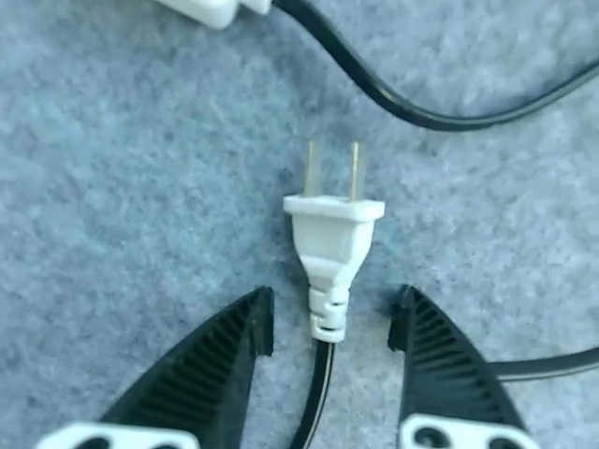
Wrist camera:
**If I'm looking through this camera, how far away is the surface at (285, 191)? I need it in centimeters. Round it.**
The distance between the lens and the surface at (285, 191) is 12 centimeters.

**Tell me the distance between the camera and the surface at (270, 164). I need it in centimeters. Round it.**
The surface at (270, 164) is at a depth of 12 centimeters.

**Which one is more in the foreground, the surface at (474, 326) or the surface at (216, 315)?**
Looking at the surface at (474, 326) and the surface at (216, 315), the camera sits closer to the surface at (216, 315).

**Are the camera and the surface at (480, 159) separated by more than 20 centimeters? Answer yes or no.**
no

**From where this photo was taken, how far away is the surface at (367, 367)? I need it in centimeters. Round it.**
The depth of the surface at (367, 367) is 13 centimeters.

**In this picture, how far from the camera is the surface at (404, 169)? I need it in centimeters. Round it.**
The surface at (404, 169) lies at roughly 12 centimeters from the camera.

